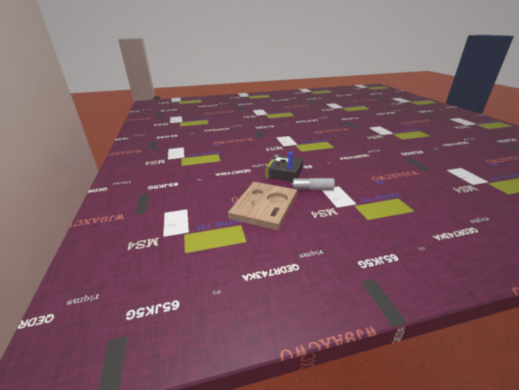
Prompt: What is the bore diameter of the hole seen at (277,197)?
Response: 3.4 centimeters.

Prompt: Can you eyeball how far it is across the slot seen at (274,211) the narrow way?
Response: 0.8 centimeters.

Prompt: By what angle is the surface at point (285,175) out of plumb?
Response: 0 deg.

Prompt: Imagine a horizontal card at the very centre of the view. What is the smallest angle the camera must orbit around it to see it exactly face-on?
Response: 58 deg.

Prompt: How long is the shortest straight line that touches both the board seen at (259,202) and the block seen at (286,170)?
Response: 4.2 centimeters.

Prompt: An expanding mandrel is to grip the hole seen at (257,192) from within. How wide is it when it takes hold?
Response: 1.9 centimeters.

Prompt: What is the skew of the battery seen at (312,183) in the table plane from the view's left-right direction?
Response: 1 deg.

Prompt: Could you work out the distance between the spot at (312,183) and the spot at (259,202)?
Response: 10.4 centimeters.

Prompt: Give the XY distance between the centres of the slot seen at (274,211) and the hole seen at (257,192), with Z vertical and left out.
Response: 6.2 centimeters.

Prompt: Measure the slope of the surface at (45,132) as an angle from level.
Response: 90 deg.

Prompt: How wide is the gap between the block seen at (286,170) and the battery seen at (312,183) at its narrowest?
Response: 1.5 centimeters.

